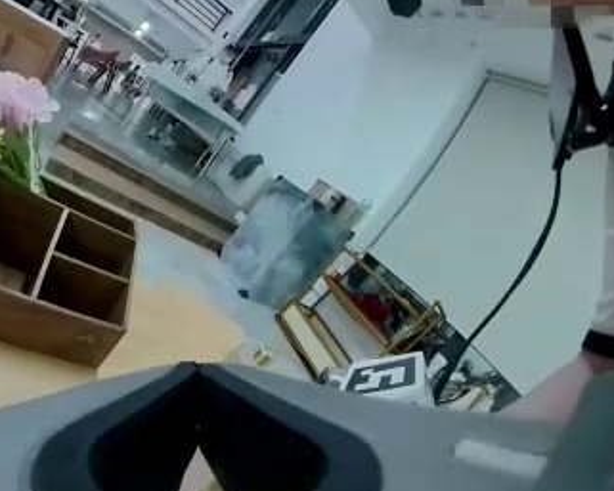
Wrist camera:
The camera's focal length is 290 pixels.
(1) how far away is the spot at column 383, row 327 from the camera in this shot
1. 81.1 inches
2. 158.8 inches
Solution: 1
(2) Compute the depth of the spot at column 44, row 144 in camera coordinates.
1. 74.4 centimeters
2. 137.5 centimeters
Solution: 2
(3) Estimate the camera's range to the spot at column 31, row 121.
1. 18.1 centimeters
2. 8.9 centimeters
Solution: 1
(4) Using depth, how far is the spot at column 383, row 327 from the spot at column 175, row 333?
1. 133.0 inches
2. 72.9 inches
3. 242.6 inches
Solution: 2
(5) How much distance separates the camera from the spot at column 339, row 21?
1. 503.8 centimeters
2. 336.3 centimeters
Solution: 2
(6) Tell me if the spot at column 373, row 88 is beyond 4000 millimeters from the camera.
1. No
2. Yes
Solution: 1
